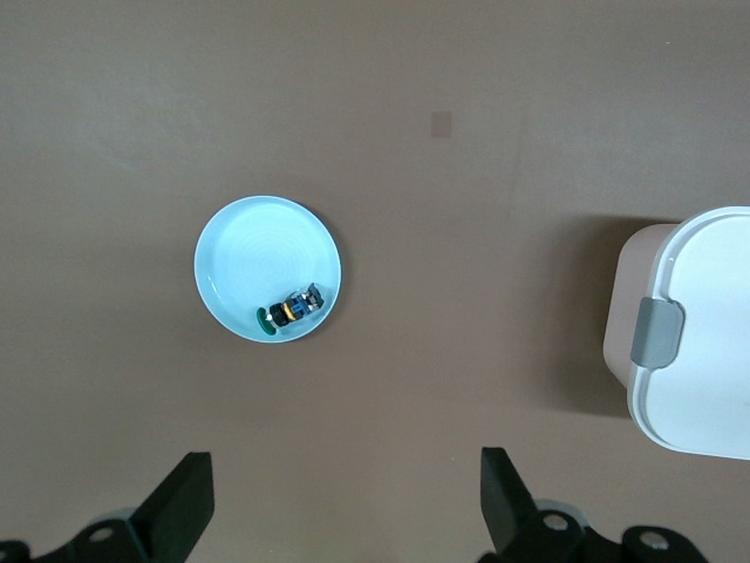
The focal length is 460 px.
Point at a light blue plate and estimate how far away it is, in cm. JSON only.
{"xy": [245, 252], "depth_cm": 57.6}
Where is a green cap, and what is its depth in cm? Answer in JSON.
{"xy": [292, 312], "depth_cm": 55.0}
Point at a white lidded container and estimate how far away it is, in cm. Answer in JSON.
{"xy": [704, 339], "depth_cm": 41.6}
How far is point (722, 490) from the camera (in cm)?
60.1
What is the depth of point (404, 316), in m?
0.58
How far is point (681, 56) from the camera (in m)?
0.51
